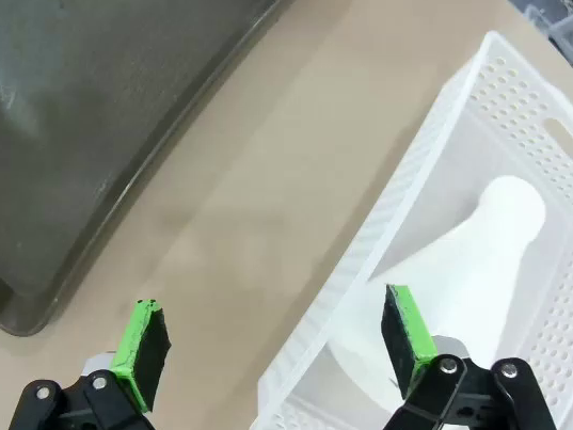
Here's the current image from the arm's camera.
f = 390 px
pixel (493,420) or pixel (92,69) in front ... Pixel (493,420).
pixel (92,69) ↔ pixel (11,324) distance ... 7.3 inches.
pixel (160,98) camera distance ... 9.5 inches.
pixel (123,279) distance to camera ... 9.1 inches.
